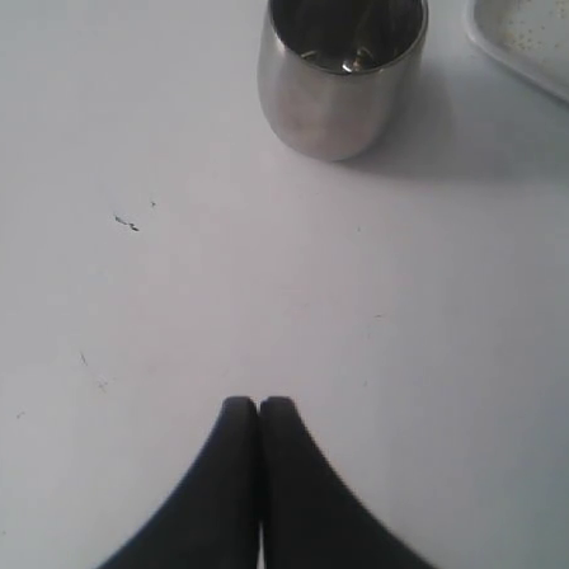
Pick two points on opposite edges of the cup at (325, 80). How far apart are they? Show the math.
Real size ≈ 6.9 cm
Edge pixels: (258, 80), (412, 80)
Apparent size = 412 − 258 = 154 px
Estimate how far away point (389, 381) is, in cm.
28.6
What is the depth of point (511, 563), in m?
0.257
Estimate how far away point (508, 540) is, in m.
0.260
